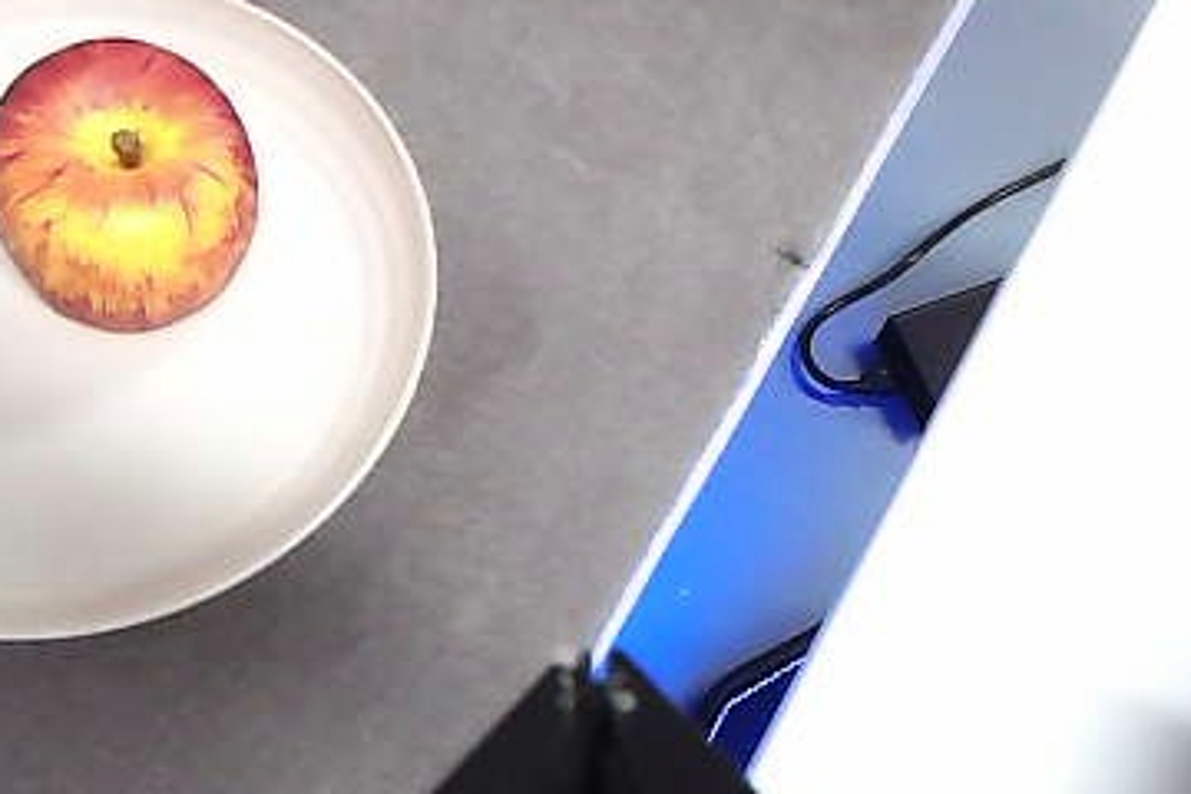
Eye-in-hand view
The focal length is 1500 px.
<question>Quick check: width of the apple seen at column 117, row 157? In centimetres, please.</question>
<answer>About 7.2 cm</answer>
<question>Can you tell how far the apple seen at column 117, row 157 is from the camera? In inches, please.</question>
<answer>About 16.1 in</answer>
